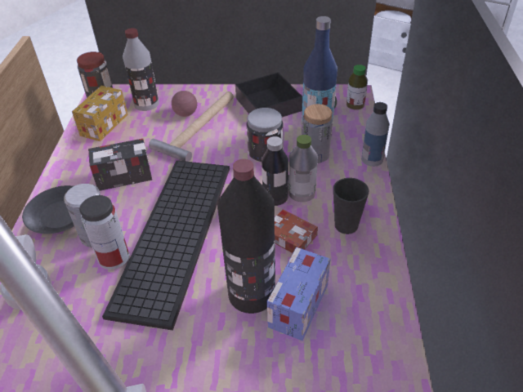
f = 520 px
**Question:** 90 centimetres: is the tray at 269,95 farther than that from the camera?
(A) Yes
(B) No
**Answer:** A

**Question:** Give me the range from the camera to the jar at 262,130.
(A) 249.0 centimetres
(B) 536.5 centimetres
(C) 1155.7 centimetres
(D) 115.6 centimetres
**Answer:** D

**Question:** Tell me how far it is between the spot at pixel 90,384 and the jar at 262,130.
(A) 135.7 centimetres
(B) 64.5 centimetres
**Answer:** B

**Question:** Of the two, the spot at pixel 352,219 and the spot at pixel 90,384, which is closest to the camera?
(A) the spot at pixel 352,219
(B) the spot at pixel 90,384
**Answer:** B

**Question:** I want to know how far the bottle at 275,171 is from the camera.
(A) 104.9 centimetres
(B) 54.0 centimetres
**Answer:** A

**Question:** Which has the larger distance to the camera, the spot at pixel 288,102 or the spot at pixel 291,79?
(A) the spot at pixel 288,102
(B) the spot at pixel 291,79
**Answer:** B

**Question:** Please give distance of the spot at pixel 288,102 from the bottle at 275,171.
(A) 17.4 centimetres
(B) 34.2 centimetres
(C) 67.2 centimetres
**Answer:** B

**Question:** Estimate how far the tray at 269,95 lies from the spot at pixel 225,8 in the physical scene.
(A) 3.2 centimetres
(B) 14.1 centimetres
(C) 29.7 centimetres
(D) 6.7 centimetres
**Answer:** C

